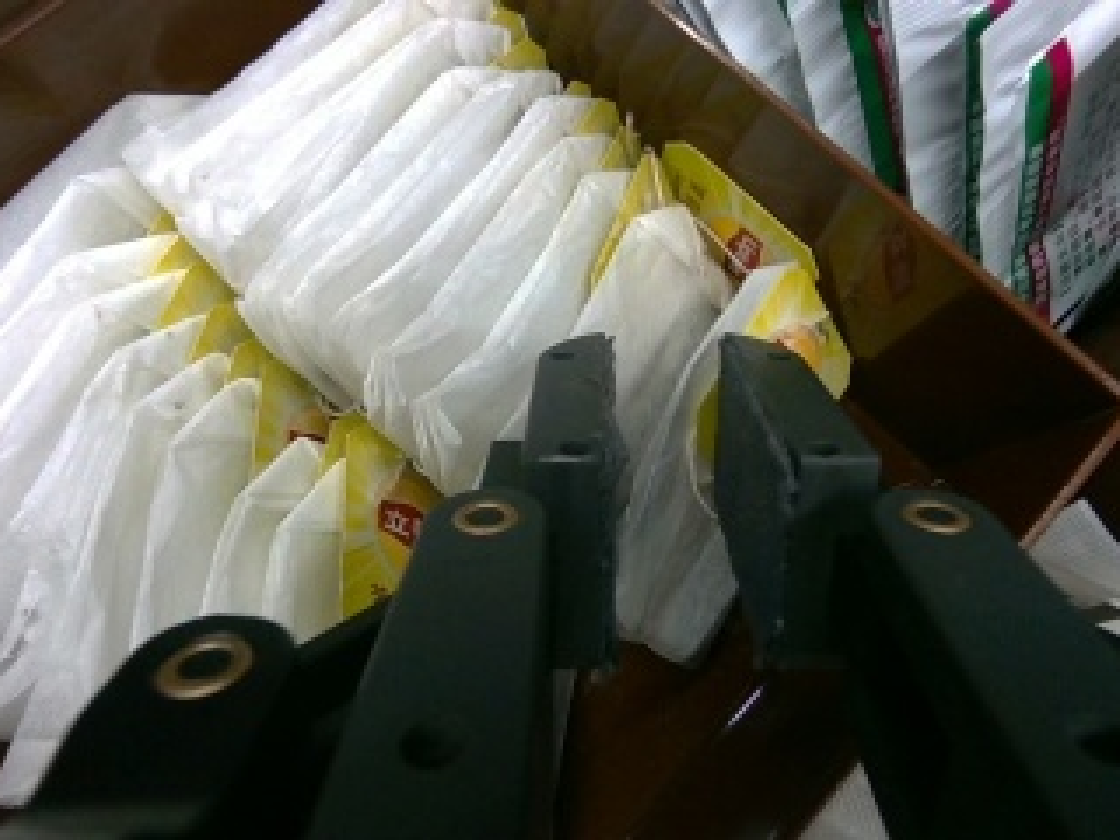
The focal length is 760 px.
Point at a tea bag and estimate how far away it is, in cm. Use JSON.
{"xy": [460, 411], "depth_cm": 9.9}
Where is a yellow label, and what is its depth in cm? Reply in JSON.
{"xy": [754, 243], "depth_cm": 11.4}
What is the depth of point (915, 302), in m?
0.103
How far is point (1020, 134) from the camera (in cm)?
10.2
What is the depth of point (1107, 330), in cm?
11.3
